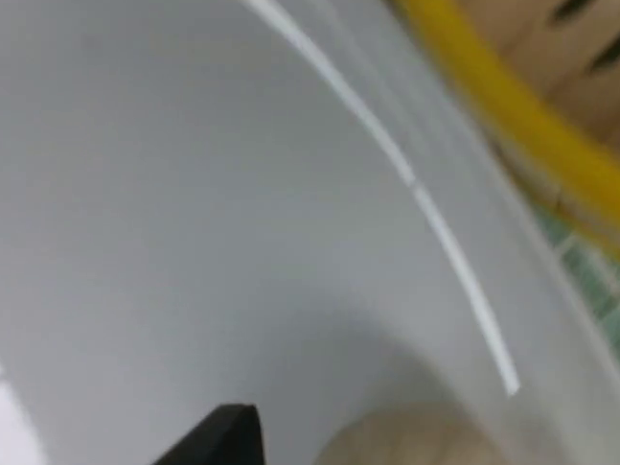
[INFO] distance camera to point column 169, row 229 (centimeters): 24.2
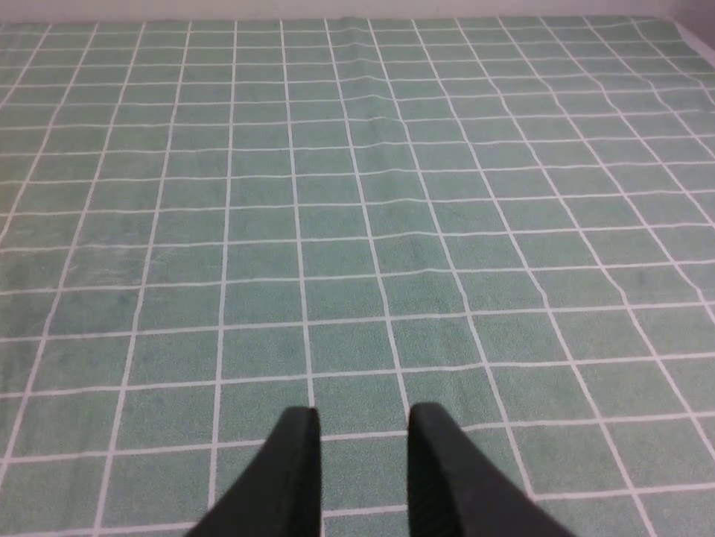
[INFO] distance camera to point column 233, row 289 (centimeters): 41.2
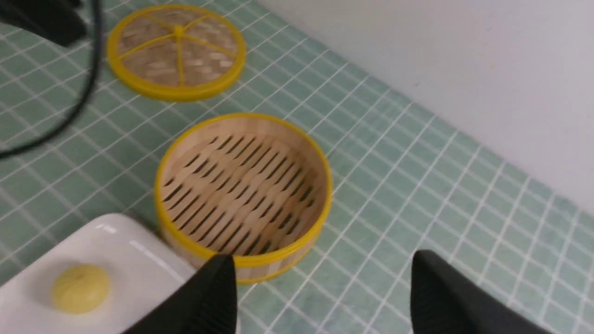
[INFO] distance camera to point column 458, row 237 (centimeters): 63.5
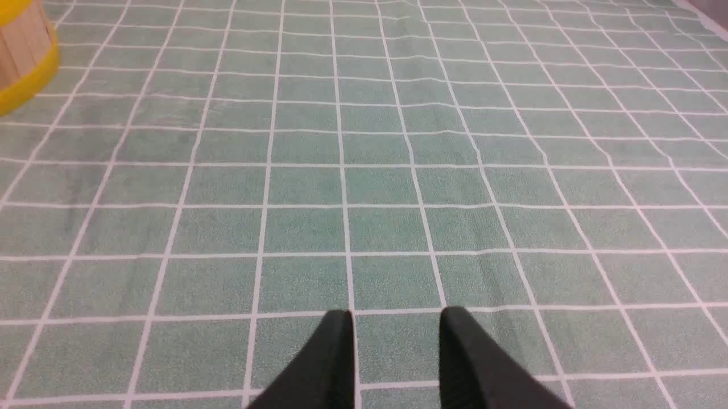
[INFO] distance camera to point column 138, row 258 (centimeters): 27.6
